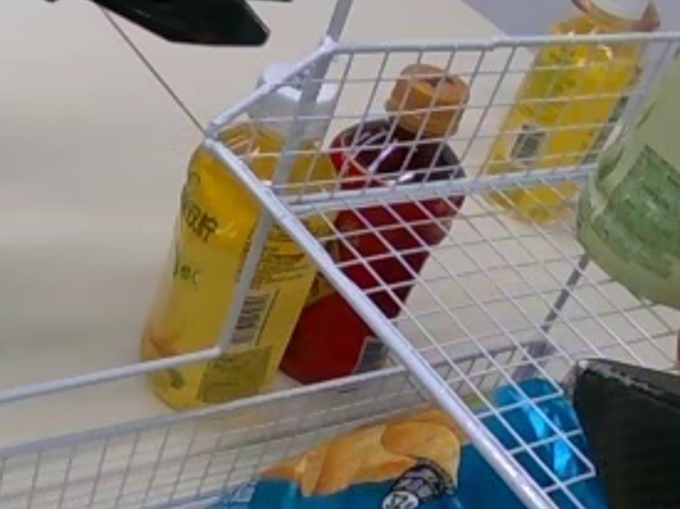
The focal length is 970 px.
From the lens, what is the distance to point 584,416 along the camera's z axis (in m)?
0.106

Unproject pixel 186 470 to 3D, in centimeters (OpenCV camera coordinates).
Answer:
(-6.2, 8.7, 38.1)

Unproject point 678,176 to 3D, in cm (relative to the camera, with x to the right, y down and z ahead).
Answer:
(9.8, -2.2, 30.4)

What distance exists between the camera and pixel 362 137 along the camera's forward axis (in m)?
0.408

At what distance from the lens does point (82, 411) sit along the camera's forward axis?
1.283ft

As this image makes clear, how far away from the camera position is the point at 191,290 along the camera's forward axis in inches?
14.91

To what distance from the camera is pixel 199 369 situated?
15.36 inches

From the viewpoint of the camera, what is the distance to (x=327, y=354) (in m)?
0.435

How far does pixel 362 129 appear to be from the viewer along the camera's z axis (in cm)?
40.5

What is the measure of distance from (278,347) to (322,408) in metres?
0.049

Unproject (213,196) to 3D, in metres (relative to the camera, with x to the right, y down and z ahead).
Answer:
(-0.048, -0.022, 0.363)

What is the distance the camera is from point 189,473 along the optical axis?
1.245ft

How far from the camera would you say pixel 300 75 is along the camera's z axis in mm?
274
